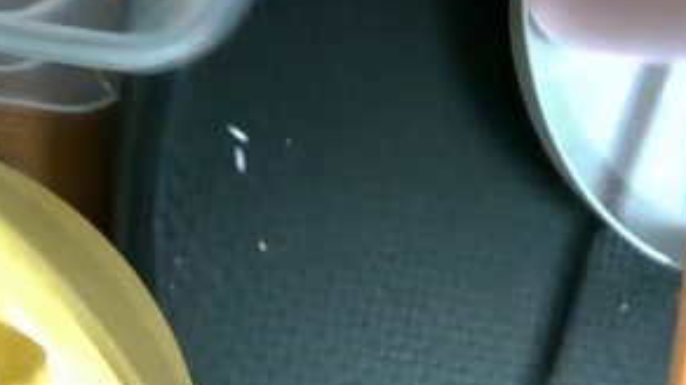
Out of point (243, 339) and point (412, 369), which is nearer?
point (243, 339)

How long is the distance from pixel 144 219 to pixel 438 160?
9.5cm

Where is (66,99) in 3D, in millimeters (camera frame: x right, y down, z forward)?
(-77, -26, 206)

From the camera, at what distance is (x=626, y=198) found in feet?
0.888

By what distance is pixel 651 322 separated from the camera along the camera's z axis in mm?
282

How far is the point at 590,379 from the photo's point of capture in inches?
10.80

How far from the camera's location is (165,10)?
0.123 metres

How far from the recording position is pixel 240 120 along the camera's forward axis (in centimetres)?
22.6

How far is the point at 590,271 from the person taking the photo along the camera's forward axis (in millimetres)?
272

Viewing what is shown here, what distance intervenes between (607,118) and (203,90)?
0.136 m

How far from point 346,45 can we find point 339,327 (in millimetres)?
87

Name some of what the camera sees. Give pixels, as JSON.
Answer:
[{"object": "yellow bowl", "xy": [48, 294]}]

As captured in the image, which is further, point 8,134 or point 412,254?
point 412,254

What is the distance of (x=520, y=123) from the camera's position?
26.0 centimetres

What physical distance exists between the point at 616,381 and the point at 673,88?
0.101 metres

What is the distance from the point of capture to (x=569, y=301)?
270 millimetres

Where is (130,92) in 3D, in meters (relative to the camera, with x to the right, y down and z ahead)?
(-0.057, -0.027, 0.199)

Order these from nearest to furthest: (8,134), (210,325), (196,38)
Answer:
(196,38) → (8,134) → (210,325)
